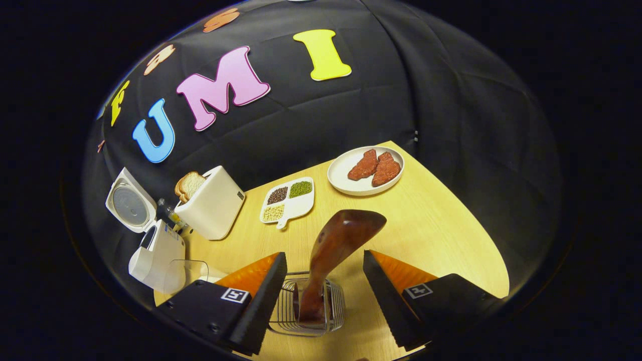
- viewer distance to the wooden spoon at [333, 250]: 95 mm
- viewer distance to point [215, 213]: 370 mm
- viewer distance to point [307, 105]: 530 mm
